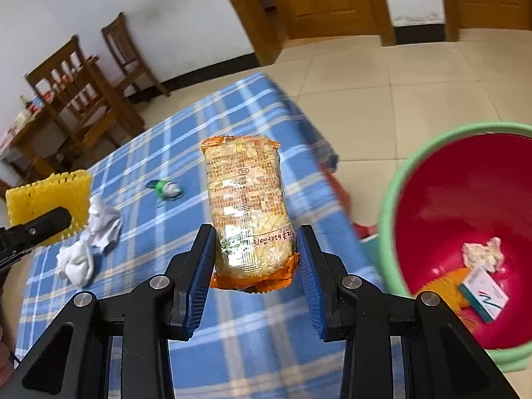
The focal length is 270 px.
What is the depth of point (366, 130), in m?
1.02
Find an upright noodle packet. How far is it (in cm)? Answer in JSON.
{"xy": [247, 205], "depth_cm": 12.6}
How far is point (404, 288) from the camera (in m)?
0.16
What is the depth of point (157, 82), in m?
2.19
